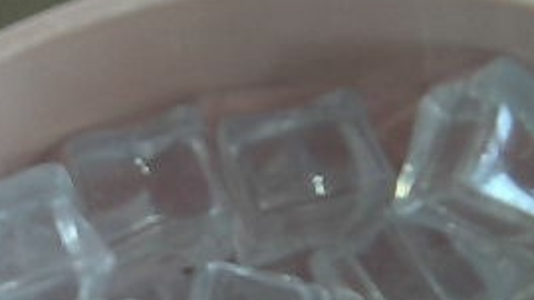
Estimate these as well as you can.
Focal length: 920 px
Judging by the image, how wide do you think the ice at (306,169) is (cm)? 2.5 centimeters
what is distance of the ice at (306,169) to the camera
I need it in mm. 147 millimeters
